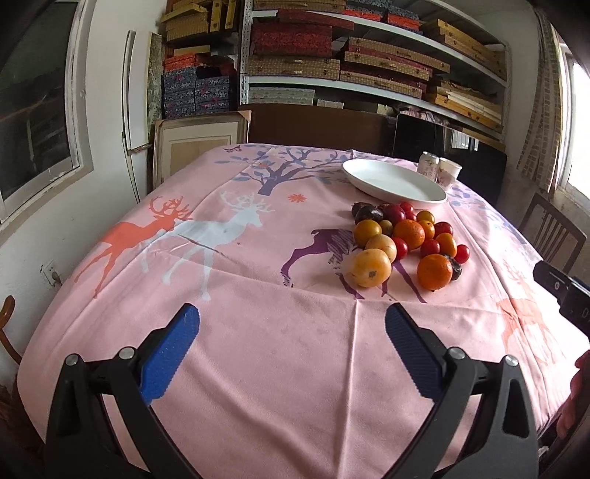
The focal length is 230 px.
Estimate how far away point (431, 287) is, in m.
0.223
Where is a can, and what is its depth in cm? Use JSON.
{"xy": [429, 167], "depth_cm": 53.0}
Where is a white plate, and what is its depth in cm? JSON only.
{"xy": [393, 181], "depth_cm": 52.6}
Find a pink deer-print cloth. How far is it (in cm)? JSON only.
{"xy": [258, 350], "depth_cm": 16.9}
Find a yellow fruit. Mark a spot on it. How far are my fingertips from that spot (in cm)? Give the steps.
Where the fingertips would meet: pixel (291, 301), depth: about 13.1 cm
Yellow fruit: pixel (370, 268), depth: about 22.1 cm
Forward = object depth - fingertip depth = 22.1 - 13.1 = 9.0 cm
Right of the fingertips: about 8.0 cm
Down from the fingertips: about -0.9 cm
Straight-line distance = sqrt(forward^2 + right^2 + down^2) = sqrt(9.0^2 + 8.0^2 + (-0.9)^2) = 12.1 cm
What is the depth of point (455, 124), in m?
1.120
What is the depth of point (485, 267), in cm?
26.6
